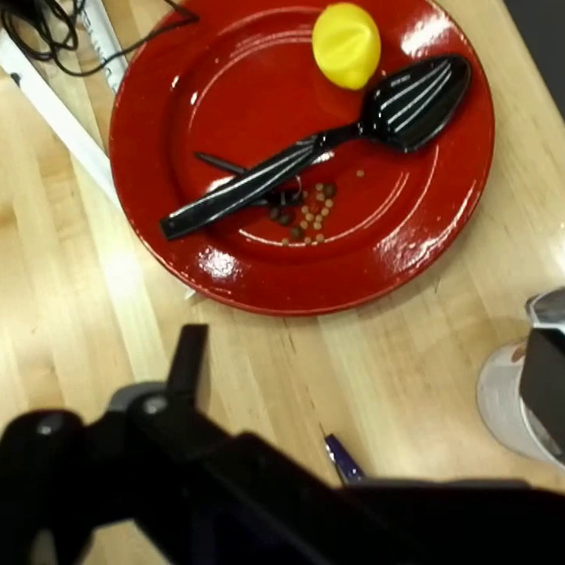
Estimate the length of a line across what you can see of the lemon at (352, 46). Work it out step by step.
Real size ≈ 4.8 cm
Endpoints: (311, 41), (380, 50)
Size in pixels = √((380 − 311)² + (50 − 41)²) = 70 px
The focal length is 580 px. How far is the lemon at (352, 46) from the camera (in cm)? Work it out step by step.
Distance from the camera = focal length × real size ÷ size in pixels = 580 × 4.8 ÷ 70 = 39.8 cm
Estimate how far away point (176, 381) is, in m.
0.124
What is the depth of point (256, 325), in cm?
40.1
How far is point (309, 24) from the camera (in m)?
0.434
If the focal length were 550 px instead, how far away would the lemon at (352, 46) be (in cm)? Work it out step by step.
Distance from the camera = focal length × real size ÷ size in pixels = 550 × 4.8 ÷ 70 = 37.7 cm
